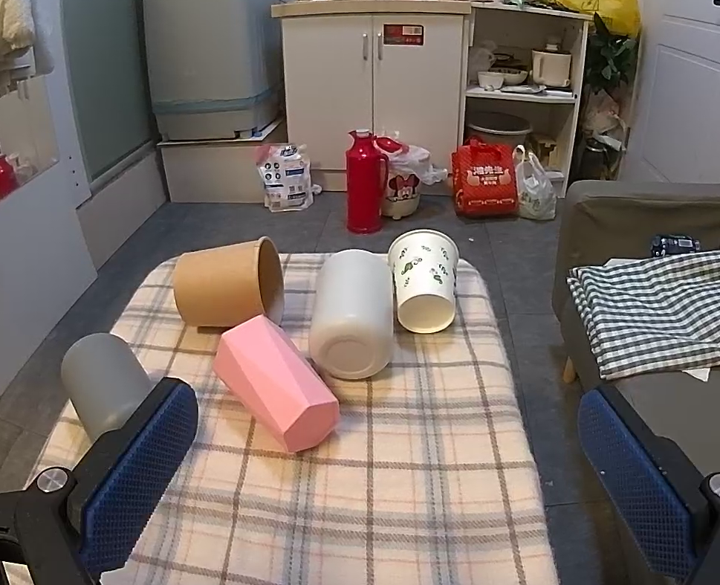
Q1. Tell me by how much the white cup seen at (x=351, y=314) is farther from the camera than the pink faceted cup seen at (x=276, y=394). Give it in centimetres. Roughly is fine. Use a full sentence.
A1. In this image, the white cup seen at (x=351, y=314) is behind the pink faceted cup seen at (x=276, y=394) by roughly 5 cm.

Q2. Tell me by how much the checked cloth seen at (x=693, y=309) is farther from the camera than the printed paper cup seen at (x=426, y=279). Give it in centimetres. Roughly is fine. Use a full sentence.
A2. In this image, the checked cloth seen at (x=693, y=309) is behind the printed paper cup seen at (x=426, y=279) by roughly 26 cm.

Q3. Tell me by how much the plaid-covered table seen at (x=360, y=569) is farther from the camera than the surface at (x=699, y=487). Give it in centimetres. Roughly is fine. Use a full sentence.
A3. In this image, the plaid-covered table seen at (x=360, y=569) is behind the surface at (x=699, y=487) by roughly 19 cm.

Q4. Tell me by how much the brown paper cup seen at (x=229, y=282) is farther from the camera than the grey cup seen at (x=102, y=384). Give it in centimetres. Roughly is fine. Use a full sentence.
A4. In this image, the brown paper cup seen at (x=229, y=282) is behind the grey cup seen at (x=102, y=384) by roughly 10 cm.

